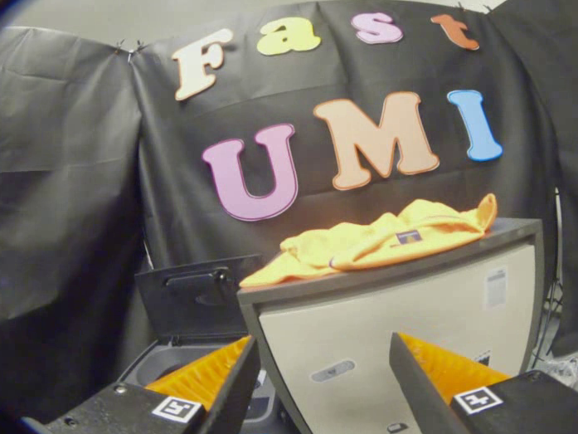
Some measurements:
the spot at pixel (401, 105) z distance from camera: 69.7 centimeters
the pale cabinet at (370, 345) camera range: 25.6 centimeters
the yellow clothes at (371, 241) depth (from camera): 28.5 centimeters
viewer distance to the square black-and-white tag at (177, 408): 6.0 centimeters
